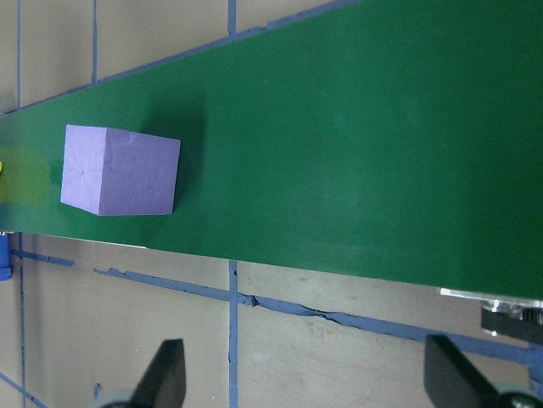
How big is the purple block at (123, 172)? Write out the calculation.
Actual span: about 8.1 cm
Edge pixels: (63, 168), (175, 176)
Span in the image = sqrt((175 - 63)^2 + (176 - 168)^2) = 112 px
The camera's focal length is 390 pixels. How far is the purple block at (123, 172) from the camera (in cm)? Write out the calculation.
Depth = focal length * actual span / span in the image = 390 * 8.1 / 112 = 28.2 cm
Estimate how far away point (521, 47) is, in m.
0.17
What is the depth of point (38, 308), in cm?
63.4
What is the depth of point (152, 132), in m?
0.33
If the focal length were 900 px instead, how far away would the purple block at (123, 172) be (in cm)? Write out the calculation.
Depth = focal length * actual span / span in the image = 900 * 8.1 / 112 = 65.1 cm
